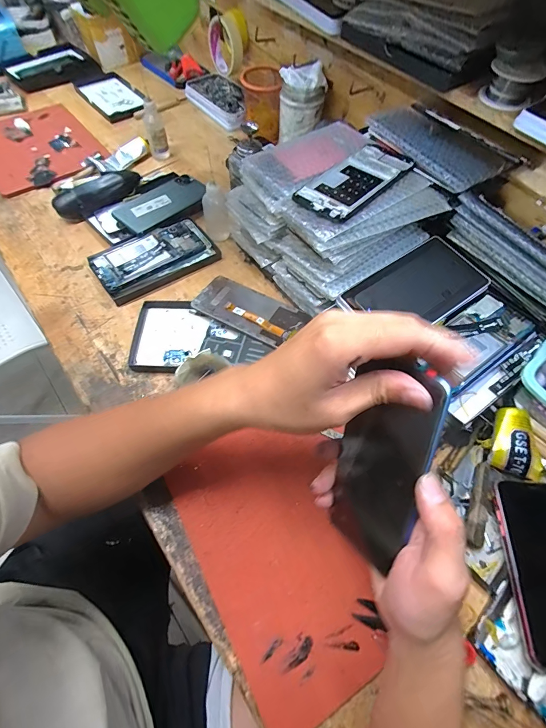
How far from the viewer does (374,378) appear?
218 mm

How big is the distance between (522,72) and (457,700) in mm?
536

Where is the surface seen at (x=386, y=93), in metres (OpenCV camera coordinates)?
(0.165, -0.391, 0.494)

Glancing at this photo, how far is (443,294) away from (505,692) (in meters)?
0.391

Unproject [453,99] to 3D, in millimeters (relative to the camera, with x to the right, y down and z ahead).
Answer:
(203, -298, 385)

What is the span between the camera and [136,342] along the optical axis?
17.53 inches

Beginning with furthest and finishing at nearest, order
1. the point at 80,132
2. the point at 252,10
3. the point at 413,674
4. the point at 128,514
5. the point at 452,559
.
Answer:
1. the point at 80,132
2. the point at 252,10
3. the point at 128,514
4. the point at 413,674
5. the point at 452,559

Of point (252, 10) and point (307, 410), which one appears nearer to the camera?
point (307, 410)

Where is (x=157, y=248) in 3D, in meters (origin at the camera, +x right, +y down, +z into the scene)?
(-0.169, -0.170, 0.501)

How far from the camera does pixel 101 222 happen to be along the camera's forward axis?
0.539 m

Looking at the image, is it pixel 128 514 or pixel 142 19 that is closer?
pixel 142 19

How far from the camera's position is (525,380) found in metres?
0.362

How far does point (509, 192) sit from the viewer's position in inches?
16.97

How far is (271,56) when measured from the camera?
632mm

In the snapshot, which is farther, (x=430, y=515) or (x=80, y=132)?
(x=80, y=132)

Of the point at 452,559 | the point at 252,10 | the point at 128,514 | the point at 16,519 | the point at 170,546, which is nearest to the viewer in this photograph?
the point at 452,559

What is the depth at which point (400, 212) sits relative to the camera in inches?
15.39

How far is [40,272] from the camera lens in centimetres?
49.6

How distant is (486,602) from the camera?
0.315m

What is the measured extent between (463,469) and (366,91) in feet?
1.777

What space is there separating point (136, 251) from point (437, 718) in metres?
0.565

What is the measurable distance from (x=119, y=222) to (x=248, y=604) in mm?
540

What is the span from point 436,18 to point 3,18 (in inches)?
37.10
